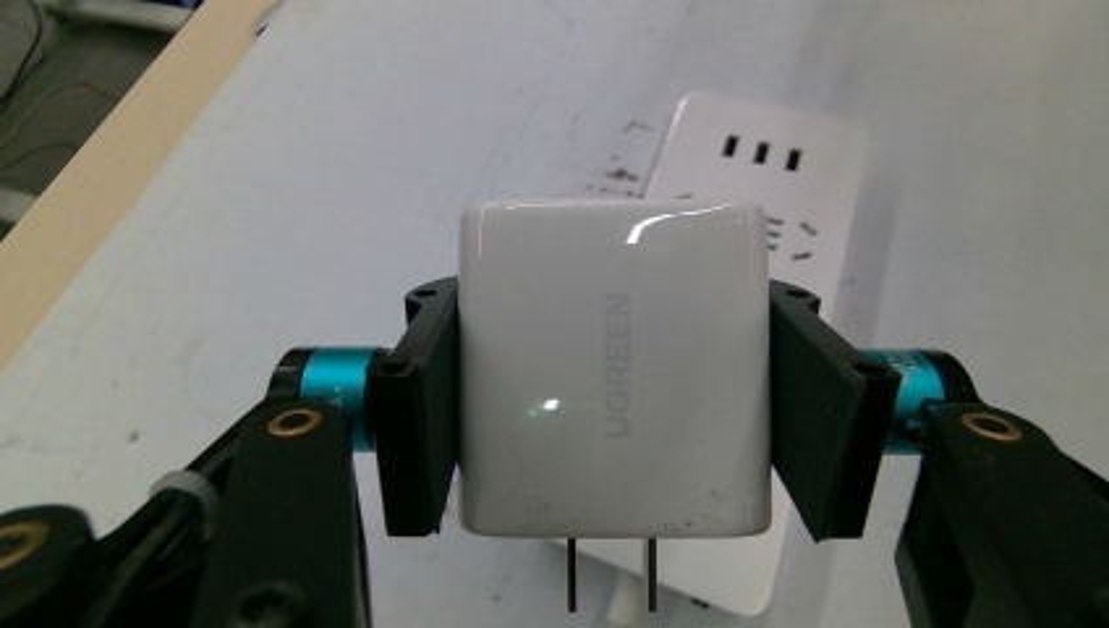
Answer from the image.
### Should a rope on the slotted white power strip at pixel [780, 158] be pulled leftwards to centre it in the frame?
yes

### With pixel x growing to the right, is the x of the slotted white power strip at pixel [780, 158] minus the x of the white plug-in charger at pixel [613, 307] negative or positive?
positive

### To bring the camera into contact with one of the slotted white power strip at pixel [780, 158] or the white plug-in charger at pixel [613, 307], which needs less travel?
the white plug-in charger

